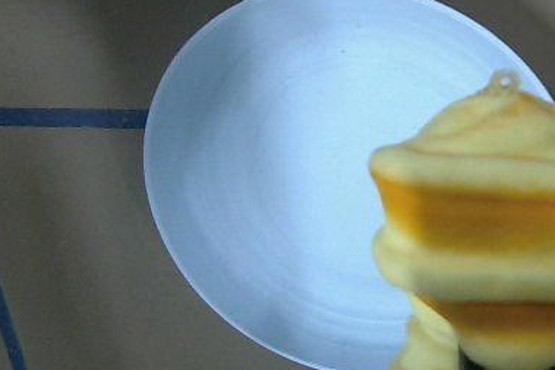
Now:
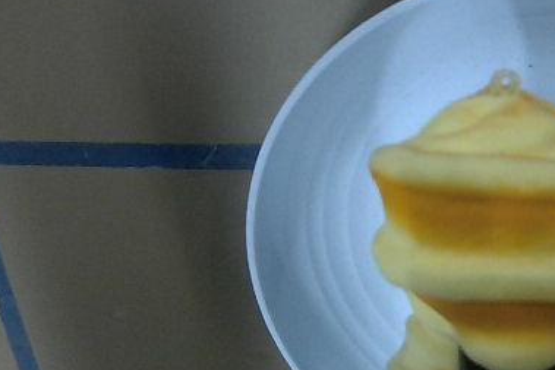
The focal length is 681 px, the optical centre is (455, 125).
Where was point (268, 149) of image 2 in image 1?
[155, 110]
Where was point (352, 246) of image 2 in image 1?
[229, 186]
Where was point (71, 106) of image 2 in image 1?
[22, 83]
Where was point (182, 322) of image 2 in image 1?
[110, 250]
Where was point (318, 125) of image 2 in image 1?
[193, 94]
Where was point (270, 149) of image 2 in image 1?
[156, 110]
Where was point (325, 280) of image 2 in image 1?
[210, 211]
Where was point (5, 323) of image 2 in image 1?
out of view
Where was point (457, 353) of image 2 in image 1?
moved
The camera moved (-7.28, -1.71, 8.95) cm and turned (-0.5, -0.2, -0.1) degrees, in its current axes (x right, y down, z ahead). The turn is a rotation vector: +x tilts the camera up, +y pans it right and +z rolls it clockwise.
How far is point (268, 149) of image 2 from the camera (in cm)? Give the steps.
Same point in image 1: (155, 110)
Lens distortion: small
Without the rotation = (155, 110) rotated by (0.5, 0.2, 0.1) degrees = (158, 104)
Disparity in x = 158 - 268 = -110 px
Pixels from centre = 158 - 455 = -297 px
Depth = (focal length * move right - pixels from centre * move ahead) / disparity = (681 * (-7.28) - (-297) * 8.95) / (-110) = (-4957.68 - (-2658.15)) / (-110) = -2299.53 / (-110) = 20.9 cm
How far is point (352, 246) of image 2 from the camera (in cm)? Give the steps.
Same point in image 1: (229, 186)
Lens distortion: small
Without the rotation = (229, 186) rotated by (0.5, 0.2, 0.1) degrees = (232, 180)
Disparity in x = 232 - 352 = -120 px
Pixels from centre = 232 - 455 = -223 px
Depth = (focal length * move right - pixels from centre * move ahead) / disparity = (681 * (-7.28) - (-223) * 8.95) / (-120) = (-4957.68 - (-1995.85)) / (-120) = -2961.83 / (-120) = 24.7 cm
